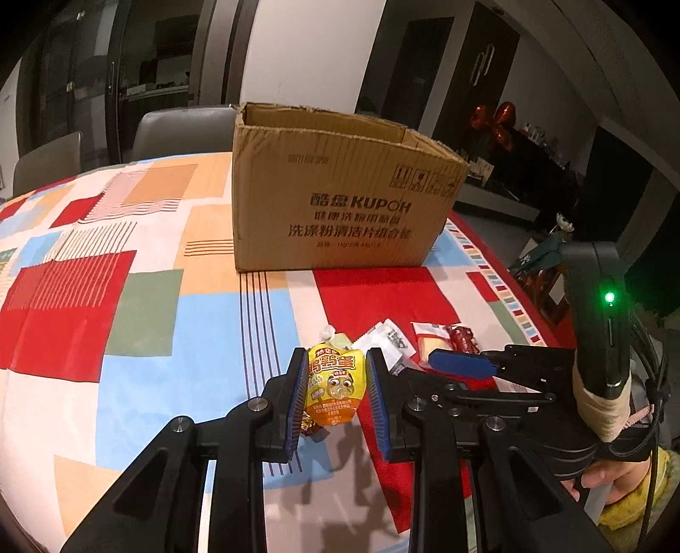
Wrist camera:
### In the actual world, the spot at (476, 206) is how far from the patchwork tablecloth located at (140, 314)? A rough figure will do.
Approximately 2.89 metres.

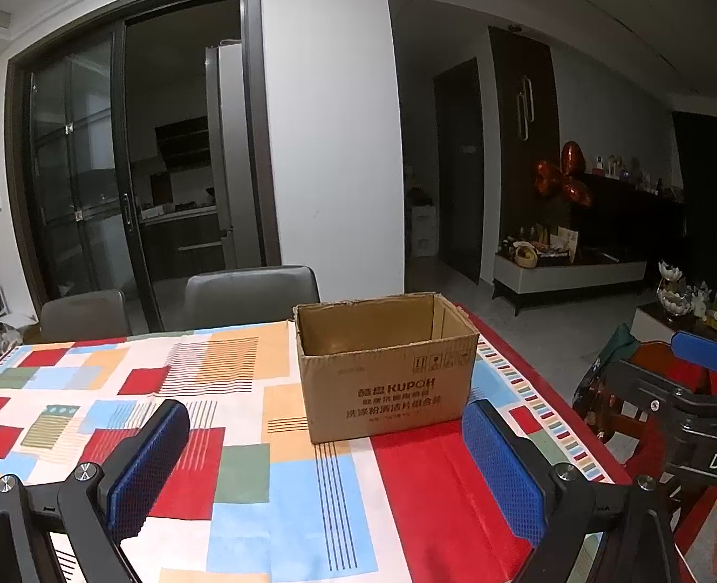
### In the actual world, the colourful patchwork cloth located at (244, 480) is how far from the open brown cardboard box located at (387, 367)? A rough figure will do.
Approximately 0.24 metres.

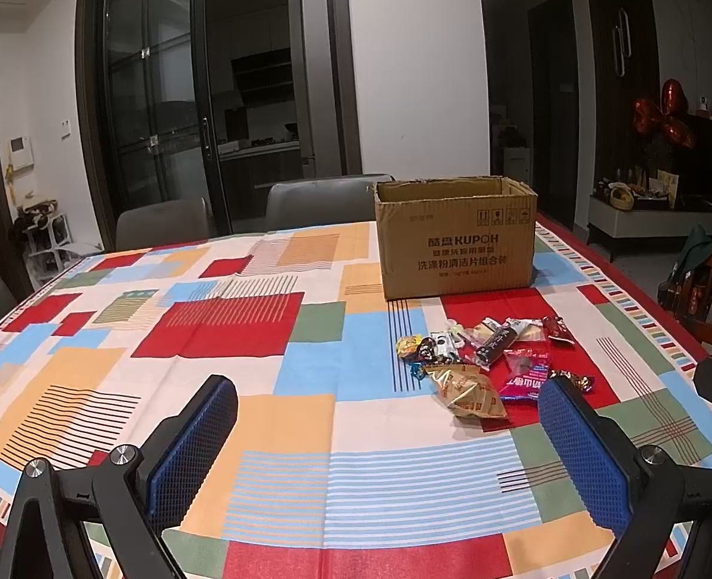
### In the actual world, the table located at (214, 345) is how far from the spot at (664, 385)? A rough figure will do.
Approximately 0.58 metres.

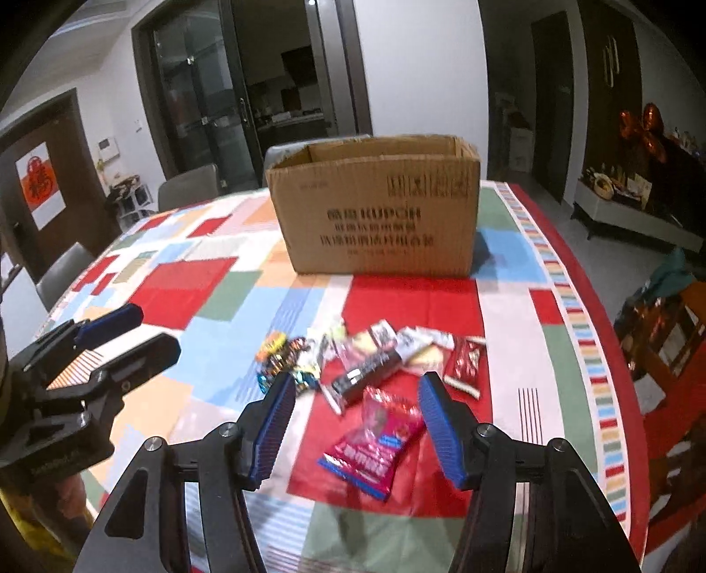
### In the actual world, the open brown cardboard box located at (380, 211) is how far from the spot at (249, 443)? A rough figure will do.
Approximately 0.26 metres.

